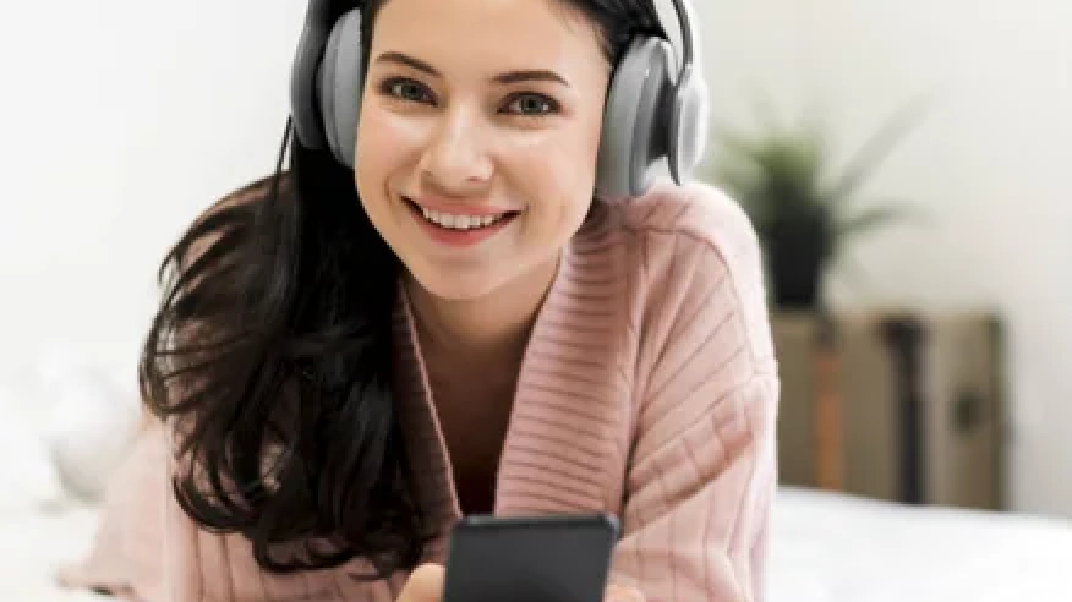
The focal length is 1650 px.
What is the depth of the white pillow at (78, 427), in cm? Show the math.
Opposite edges: (69, 348), (69, 502)
Actual span ≈ 15.5 cm
Span in the image = 502 - 348 = 154 px
Distance from the camera = focal length × actual span / span in the image = 1650 × 15.5 / 154 = 166.1 cm
